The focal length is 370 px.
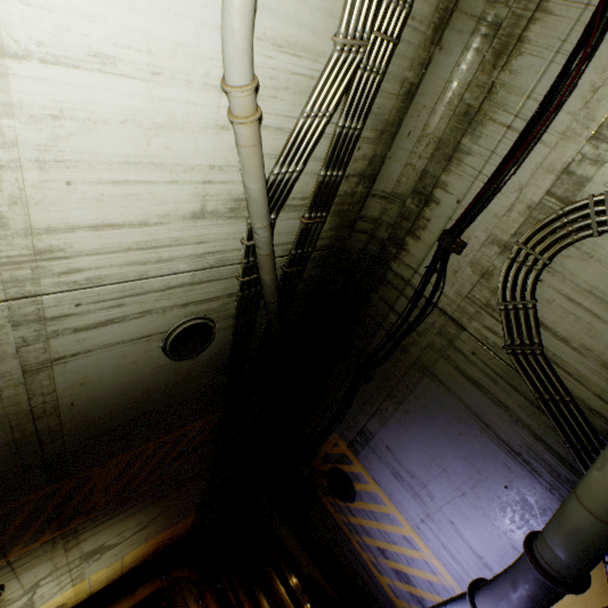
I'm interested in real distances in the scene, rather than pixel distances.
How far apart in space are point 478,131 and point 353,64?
2.05 meters

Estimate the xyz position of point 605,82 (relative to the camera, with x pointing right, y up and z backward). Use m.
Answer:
(3.07, 2.26, -3.98)

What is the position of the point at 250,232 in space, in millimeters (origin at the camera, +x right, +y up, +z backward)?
(-667, 877, -4453)

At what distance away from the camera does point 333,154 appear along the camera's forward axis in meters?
4.61

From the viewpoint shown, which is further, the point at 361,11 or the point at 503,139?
the point at 503,139

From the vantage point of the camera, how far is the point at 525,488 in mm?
5386

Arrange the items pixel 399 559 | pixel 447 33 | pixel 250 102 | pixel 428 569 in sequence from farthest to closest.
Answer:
pixel 399 559
pixel 428 569
pixel 447 33
pixel 250 102

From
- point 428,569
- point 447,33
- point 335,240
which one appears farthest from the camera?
point 428,569

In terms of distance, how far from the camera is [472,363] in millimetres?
5574

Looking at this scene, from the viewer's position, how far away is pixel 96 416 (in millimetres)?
5126

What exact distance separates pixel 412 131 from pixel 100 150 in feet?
13.7

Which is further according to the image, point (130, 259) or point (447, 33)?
point (447, 33)

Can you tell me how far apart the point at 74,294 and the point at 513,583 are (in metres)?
6.05

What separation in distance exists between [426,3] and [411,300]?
3.79m

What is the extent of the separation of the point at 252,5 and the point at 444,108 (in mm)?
3308

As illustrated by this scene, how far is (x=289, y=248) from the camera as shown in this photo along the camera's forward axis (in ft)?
17.7

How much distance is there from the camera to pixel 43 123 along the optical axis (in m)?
2.58

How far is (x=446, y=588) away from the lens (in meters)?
6.78

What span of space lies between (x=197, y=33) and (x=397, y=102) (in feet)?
9.42

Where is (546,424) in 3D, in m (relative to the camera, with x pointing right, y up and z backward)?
(3.19, -1.60, -5.01)

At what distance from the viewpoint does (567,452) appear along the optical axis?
4.91 metres

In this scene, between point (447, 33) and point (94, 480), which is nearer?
point (447, 33)

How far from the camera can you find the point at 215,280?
15.9ft
